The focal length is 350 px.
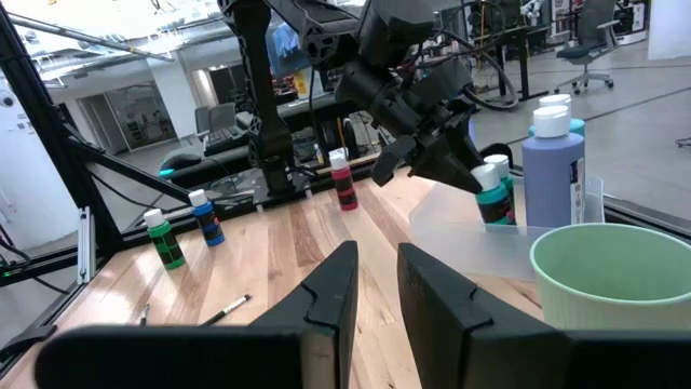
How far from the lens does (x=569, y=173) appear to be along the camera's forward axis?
12.45 inches

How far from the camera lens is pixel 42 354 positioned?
0.117ft

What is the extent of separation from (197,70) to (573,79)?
4.931 metres

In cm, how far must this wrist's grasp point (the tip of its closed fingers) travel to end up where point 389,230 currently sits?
42.4

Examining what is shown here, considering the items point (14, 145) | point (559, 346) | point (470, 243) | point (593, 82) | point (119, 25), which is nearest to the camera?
point (559, 346)

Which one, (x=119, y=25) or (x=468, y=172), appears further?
(x=119, y=25)

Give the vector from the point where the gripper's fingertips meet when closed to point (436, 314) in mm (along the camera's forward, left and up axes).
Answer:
(-37, -8, -6)

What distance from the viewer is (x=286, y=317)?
62 millimetres

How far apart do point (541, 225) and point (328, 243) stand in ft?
0.970

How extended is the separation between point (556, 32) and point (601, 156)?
109.45 inches

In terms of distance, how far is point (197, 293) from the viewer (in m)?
0.486

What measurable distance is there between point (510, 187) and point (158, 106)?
16.494ft

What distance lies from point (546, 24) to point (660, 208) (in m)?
3.216

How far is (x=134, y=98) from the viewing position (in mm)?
4394

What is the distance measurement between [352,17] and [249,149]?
376 mm

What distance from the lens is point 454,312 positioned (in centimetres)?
6.4

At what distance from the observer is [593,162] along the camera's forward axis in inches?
105.34

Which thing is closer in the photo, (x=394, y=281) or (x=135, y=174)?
(x=394, y=281)

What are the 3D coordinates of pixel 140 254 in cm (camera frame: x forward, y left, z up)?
(67.2, 39.8, -11.0)

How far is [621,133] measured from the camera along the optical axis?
304.5 centimetres

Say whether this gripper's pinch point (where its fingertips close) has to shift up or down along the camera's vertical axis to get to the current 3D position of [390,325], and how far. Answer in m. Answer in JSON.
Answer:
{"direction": "down", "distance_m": 0.108}

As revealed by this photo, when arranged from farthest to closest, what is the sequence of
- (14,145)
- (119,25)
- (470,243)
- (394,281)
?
(119,25) > (14,145) > (394,281) > (470,243)

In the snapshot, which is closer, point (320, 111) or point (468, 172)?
point (468, 172)

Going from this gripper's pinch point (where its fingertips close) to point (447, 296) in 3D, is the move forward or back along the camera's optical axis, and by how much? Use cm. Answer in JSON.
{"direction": "back", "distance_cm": 3.9}

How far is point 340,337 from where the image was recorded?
0.207ft

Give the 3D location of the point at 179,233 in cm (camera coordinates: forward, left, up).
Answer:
(72.5, 34.7, -7.5)

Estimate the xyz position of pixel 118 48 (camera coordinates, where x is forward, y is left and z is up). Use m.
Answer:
(4.109, 2.711, 1.773)
